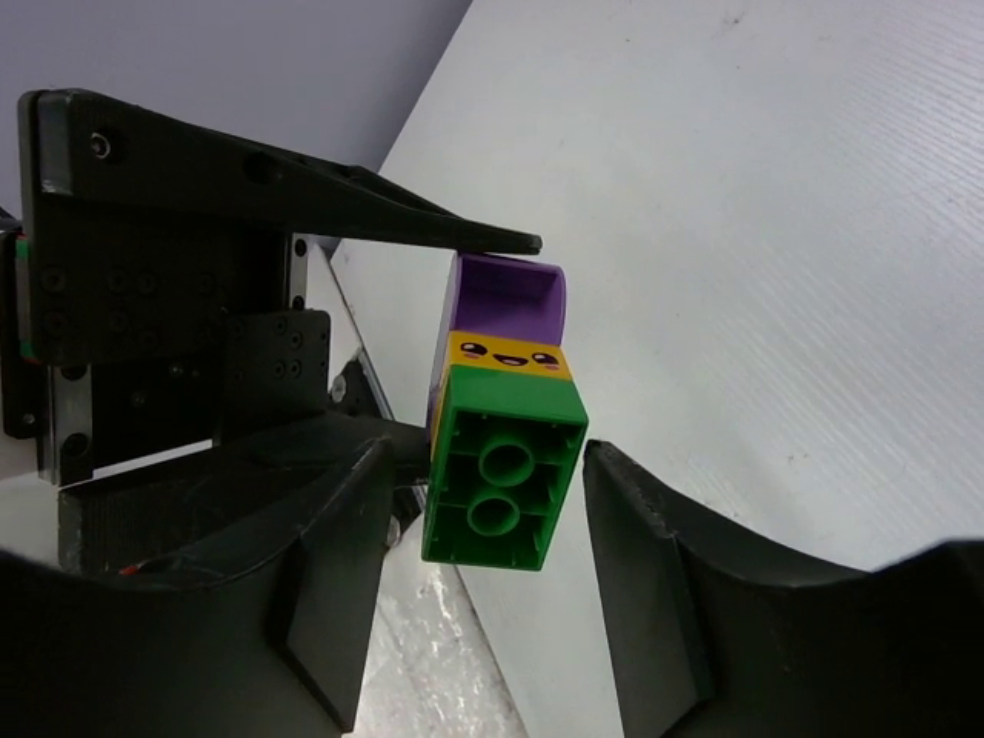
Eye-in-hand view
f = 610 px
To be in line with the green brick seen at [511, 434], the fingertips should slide 0.5 cm to the right.
